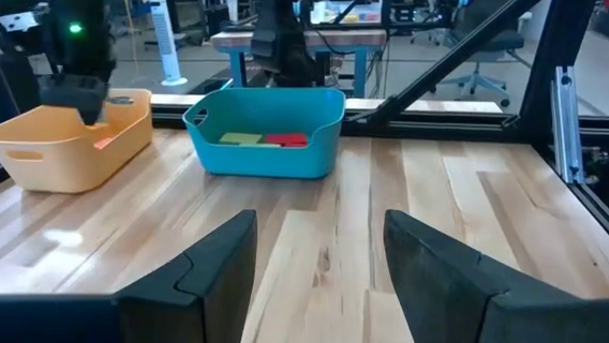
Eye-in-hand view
(1) pixel (52, 125) or pixel (166, 267) nearer to camera
Solution: Pixel (166, 267).
(2) From this vantage point, how far off is pixel (508, 276)?
Solution: 6.7cm.
(3) Which one is more in the foreground, pixel (355, 122) or pixel (288, 213)?
Solution: Pixel (288, 213).
(4) Compare the depth of pixel (559, 223) and pixel (218, 4); which is closer to the camera?
Solution: Pixel (559, 223).
